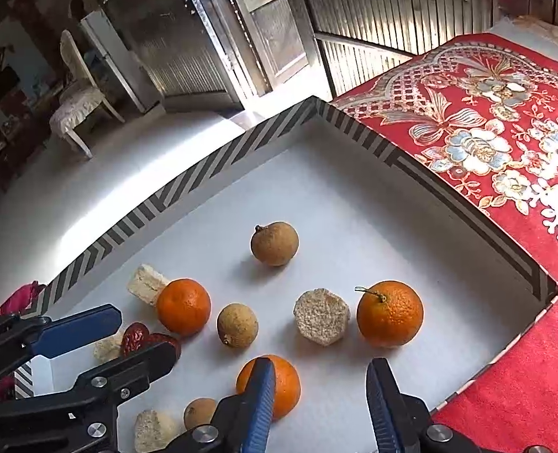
Given the stemmed orange seen at 389,314 and the beige chunk seen at 321,317, return the one farther from the camera.
In this photo, of the stemmed orange seen at 389,314 and the beige chunk seen at 321,317, the more distant one is the beige chunk.
What's the depth to the tray seen at 422,172?
Along the camera's viewing axis, the tray seen at 422,172 is 0.18 m out.
In this picture, how far from the camera is the spot at 40,288?
The camera is separated from the spot at 40,288 by 1.01 m.
What is the depth value of the spot at 389,315?
Seen from the camera, the spot at 389,315 lies at a depth of 0.14 m.
Work out how far the spot at 450,382 is from the camera's viewpoint.
The distance from the camera to the spot at 450,382 is 0.14 m.
Taking 0.1 m as the threshold, is the spot at 325,149 beyond it from the camera? (Y/N)
Y
which is nearer, the spot at 198,147 or the spot at 508,400
In the comparison between the spot at 198,147 and the spot at 508,400, the closer to the camera is the spot at 508,400.
